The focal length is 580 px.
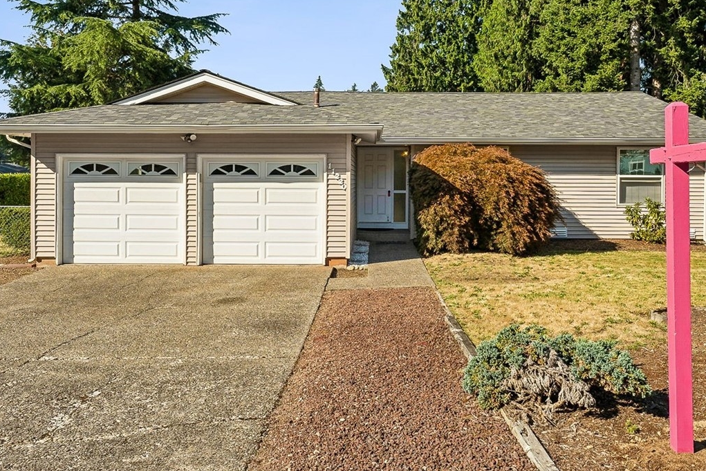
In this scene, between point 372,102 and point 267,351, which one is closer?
point 267,351

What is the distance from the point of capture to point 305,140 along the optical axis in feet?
37.0

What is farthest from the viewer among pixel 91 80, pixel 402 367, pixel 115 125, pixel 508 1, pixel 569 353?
pixel 508 1

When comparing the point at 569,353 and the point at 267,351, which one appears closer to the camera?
the point at 569,353

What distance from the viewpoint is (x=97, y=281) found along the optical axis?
1030cm

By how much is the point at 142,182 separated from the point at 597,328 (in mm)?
8900

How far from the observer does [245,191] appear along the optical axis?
38.0ft

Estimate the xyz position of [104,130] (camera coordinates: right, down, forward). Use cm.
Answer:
(-470, -201, 1116)

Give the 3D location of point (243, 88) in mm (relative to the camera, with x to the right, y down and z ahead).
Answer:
(-2541, -3462, 13543)

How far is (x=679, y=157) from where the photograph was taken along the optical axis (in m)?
3.08

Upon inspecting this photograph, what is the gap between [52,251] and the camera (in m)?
11.9

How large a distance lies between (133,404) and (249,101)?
33.1ft

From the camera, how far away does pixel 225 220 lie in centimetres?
1170

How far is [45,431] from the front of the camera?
14.1ft

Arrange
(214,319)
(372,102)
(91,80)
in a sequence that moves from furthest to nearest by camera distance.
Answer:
(91,80)
(372,102)
(214,319)

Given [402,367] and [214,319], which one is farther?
[214,319]

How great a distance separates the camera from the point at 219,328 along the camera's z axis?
7.17 m

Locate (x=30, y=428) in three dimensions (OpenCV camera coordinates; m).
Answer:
(-2.32, 1.38, 4.37)

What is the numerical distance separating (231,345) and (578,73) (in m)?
20.2

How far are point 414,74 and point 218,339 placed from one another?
26393 mm

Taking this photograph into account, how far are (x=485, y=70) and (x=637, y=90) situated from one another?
26.0 feet

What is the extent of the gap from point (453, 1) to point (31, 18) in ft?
65.6

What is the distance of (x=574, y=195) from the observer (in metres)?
14.3
